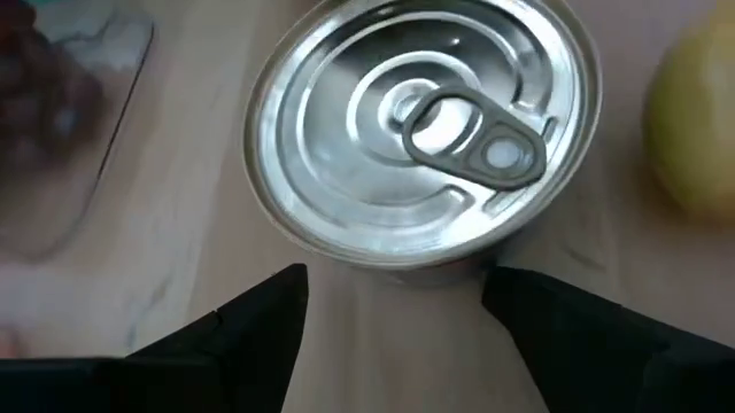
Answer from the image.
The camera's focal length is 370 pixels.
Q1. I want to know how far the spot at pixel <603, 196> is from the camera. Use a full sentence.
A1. The picture puts the spot at pixel <603, 196> at a depth of 10.5 cm.

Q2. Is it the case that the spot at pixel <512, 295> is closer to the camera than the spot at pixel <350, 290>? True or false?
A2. true

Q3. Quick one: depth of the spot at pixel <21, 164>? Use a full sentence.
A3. Seen from the camera, the spot at pixel <21, 164> lies at a depth of 18.0 cm.

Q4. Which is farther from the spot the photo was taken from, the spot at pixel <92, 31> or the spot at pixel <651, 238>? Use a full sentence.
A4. Out of the spot at pixel <92, 31> and the spot at pixel <651, 238>, the one further from the camera is the spot at pixel <92, 31>.

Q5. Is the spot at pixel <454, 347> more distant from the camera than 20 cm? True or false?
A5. false

